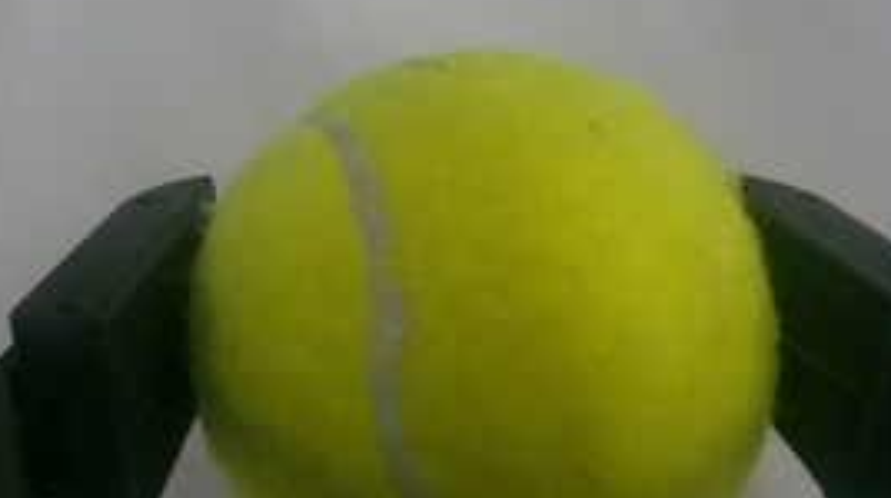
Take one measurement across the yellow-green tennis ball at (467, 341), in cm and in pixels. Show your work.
Real size ≈ 6.1 cm
Edges: (194, 341), (772, 341)
Apparent size = 772 − 194 = 578 px
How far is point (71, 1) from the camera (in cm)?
13.1
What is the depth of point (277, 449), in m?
0.068
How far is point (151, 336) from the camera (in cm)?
7.6
